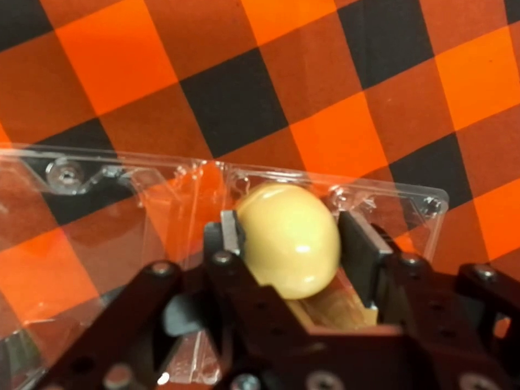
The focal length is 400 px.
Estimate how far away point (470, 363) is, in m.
0.08
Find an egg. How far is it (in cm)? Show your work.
Location: (285, 217)
Endpoints: (282, 183), (299, 298)
Size in the image = √((299 - 282)² + (298 - 183)²) = 116 px
Actual size ≈ 4.6 cm
Distance = focal length · actual size / size in the image = 400 · 4.6 / 116 = 15.9 cm
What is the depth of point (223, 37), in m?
0.18
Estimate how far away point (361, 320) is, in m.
0.17
